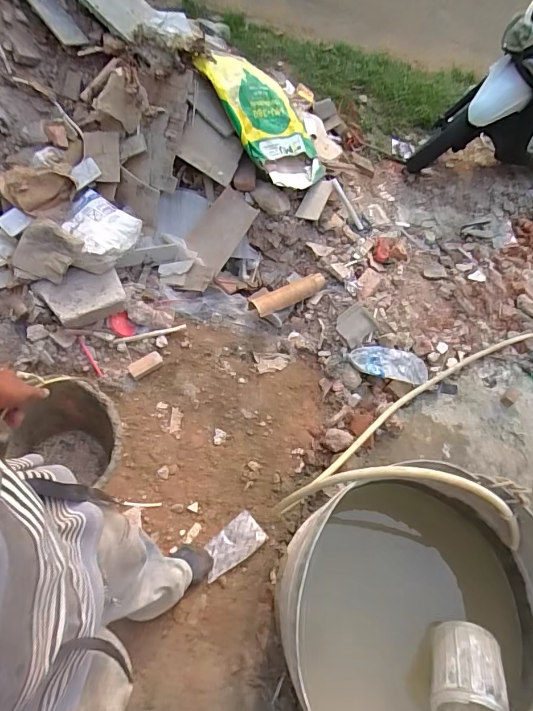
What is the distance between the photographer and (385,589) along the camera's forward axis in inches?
49.00

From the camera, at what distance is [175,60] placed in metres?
1.443

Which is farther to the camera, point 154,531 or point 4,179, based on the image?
point 4,179

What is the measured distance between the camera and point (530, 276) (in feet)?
5.639

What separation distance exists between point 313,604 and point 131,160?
155.0 centimetres

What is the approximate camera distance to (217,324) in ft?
5.187

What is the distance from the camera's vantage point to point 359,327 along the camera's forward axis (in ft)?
4.889

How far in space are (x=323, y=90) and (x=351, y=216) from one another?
2.753 feet

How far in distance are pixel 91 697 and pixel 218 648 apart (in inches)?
25.11

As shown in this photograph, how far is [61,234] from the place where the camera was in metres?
1.390

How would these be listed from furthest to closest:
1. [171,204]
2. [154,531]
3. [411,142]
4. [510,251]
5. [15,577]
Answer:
1. [411,142]
2. [510,251]
3. [171,204]
4. [154,531]
5. [15,577]

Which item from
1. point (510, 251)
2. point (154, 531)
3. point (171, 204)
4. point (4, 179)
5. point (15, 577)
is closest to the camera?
point (15, 577)

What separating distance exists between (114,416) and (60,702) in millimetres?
507

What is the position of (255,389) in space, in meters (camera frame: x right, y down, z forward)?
(-0.034, 0.114, 1.473)

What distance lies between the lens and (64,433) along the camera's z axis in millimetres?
1062

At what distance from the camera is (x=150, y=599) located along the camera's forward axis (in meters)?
1.048

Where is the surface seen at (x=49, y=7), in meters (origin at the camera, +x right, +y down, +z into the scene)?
(-0.756, -1.214, 1.470)

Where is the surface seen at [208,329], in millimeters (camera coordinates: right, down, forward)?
(-207, -100, 1561)

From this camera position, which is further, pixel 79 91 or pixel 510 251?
pixel 510 251

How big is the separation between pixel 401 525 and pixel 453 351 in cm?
63.4

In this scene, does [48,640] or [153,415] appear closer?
[48,640]

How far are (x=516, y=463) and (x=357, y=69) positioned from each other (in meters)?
2.168

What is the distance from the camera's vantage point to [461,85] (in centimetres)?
230.1
